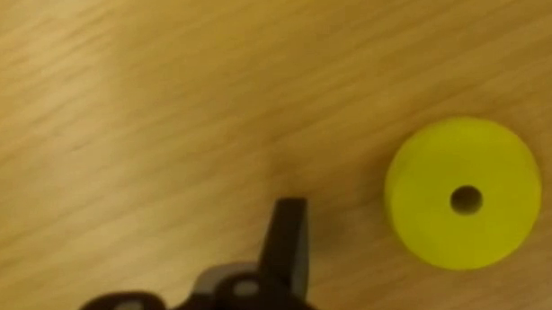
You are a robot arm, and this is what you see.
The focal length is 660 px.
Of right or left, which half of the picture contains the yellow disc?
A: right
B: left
A
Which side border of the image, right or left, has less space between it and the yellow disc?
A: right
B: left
A
